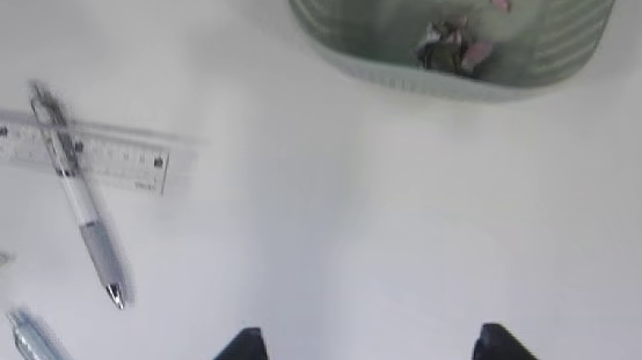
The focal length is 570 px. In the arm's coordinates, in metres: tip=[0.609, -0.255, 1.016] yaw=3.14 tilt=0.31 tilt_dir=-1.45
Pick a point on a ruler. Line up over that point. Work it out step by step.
Ruler: at (122, 162)
Going straight down, the gripper lands at: (374, 220)
Offset right in the image ≈ -0.153 m
Offset up in the image ≈ 0.036 m
Image right, in the arm's axes = (cos(yaw), sin(yaw)) = (cos(3.14), sin(3.14)) = (-1.000, 0.002)
Image up, in the arm's axes = (-sin(yaw), cos(yaw)) = (-0.002, -1.000)
Move = offset right * image right + offset up * image up = -0.153 * (-1.000, 0.002) + 0.036 * (-0.002, -1.000) = (0.153, -0.036) m
Goal = tip + move = (0.609, -0.255) + (0.153, -0.036) = (0.762, -0.291) m
Length of the move = sqrt(0.153^2 + (-0.036)^2) = 0.157 m
Already lined up (within 0.02 m)? 0.157 >= 0.02, so no
